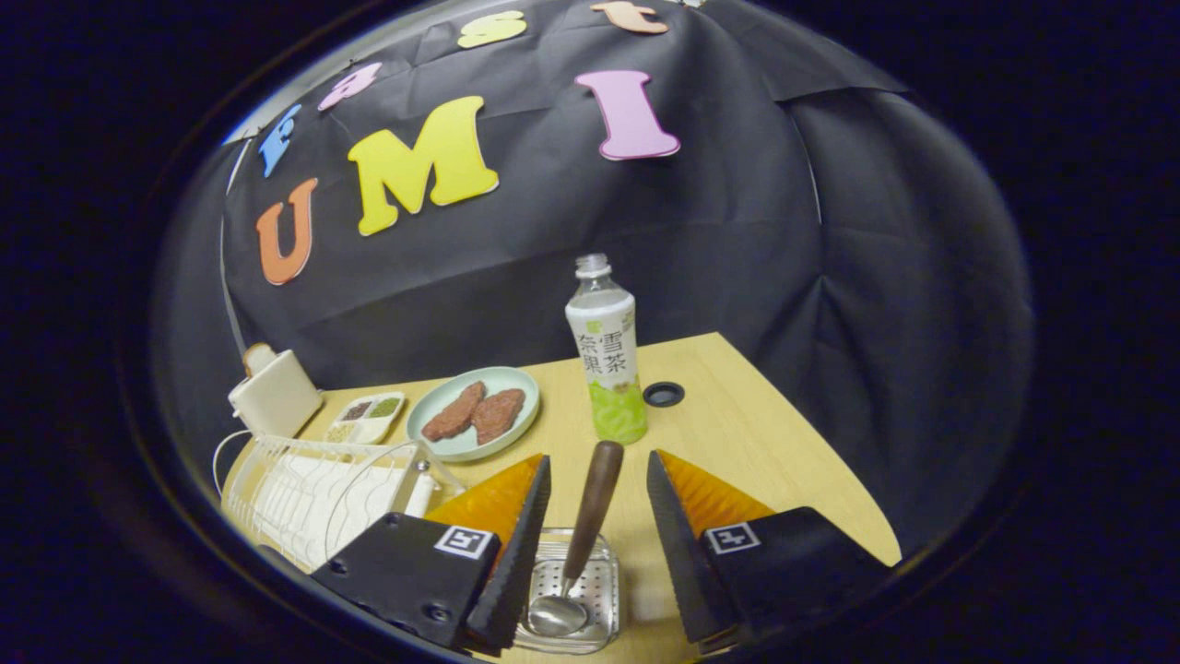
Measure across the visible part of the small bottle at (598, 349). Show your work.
Real size ≈ 4.8 cm
Edge pixels: (578, 352), (636, 346)
Size in the image = √((636 − 578)² + (352 − 346)²) = 58 px
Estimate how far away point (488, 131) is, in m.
0.402
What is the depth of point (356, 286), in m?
0.486
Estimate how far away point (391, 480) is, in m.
0.248
